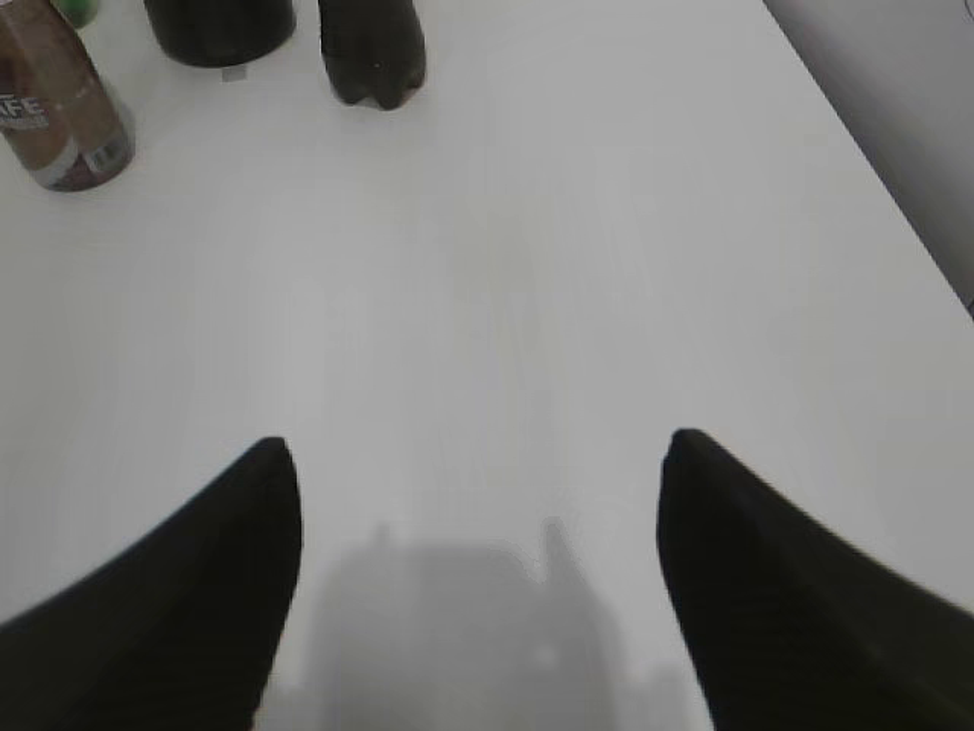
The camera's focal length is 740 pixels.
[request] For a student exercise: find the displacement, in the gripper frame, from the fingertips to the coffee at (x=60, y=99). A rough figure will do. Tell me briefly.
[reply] Estimate: 187mm to the left, 30mm up and 263mm forward.
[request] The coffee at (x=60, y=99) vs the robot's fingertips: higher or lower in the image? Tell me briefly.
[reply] The coffee at (x=60, y=99) is higher in the image.
